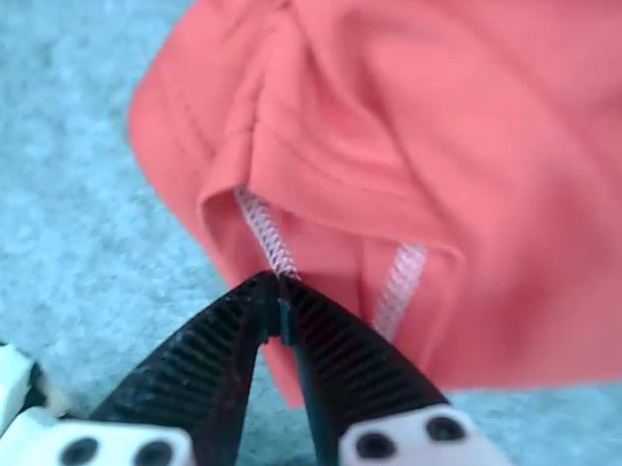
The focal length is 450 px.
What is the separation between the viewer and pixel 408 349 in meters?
0.14

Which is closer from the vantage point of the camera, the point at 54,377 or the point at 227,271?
the point at 227,271

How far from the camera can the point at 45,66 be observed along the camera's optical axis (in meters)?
0.11

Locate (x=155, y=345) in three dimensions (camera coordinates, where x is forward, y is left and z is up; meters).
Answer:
(0.149, 0.051, -0.037)

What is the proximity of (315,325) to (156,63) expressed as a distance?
0.238ft

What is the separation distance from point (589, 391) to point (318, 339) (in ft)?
0.34

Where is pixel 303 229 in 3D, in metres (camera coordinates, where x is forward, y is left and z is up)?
(0.128, 0.002, 0.001)

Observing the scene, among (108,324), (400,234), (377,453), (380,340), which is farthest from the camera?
(108,324)

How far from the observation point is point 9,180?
12.2 cm

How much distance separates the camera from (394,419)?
0.08 m

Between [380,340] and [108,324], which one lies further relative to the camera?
[108,324]

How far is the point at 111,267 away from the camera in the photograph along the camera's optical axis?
0.14m

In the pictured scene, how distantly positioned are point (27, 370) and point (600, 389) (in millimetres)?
188

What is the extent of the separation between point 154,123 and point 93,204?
0.03 m

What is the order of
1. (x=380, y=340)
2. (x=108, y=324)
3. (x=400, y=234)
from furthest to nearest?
1. (x=108, y=324)
2. (x=400, y=234)
3. (x=380, y=340)

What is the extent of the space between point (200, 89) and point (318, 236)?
50 millimetres

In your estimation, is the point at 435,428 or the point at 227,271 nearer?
the point at 435,428

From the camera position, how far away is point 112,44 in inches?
4.09

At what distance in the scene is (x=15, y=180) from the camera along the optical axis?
0.12m

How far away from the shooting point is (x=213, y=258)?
13.0cm

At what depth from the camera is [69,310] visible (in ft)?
0.47

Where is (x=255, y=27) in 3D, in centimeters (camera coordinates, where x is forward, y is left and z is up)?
(10.2, 1.3, 4.6)
